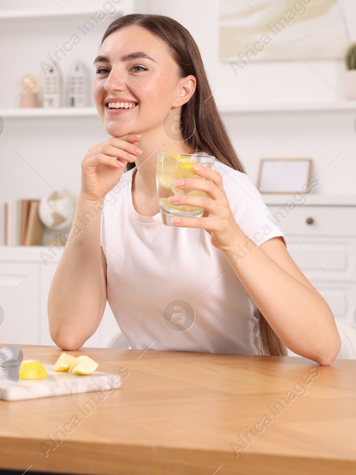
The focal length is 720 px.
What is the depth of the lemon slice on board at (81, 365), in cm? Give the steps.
Endpoints: (70, 365), (98, 365)
Actual size ≈ 4.1 cm
Size in pixels = 98 - 70 = 28 px
Depth = focal length · actual size / size in pixels = 720 · 4.1 / 28 = 105.4 cm
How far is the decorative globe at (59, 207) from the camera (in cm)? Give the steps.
Endpoints: (61, 189), (61, 230)
Actual size ≈ 21.6 cm
Size in pixels = 230 - 189 = 41 px
Depth = focal length · actual size / size in pixels = 720 · 21.6 / 41 = 379.3 cm
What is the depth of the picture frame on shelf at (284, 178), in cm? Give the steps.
Endpoints: (258, 176), (310, 176)
Actual size ≈ 26.5 cm
Size in pixels = 310 - 258 = 52 px
Depth = focal length · actual size / size in pixels = 720 · 26.5 / 52 = 366.9 cm
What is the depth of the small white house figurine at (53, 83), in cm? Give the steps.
Endpoints: (53, 64), (52, 107)
Actual size ≈ 23.5 cm
Size in pixels = √((53 - 52)² + (107 - 64)²) = 43 px
Depth = focal length · actual size / size in pixels = 720 · 23.5 / 43 = 393.5 cm
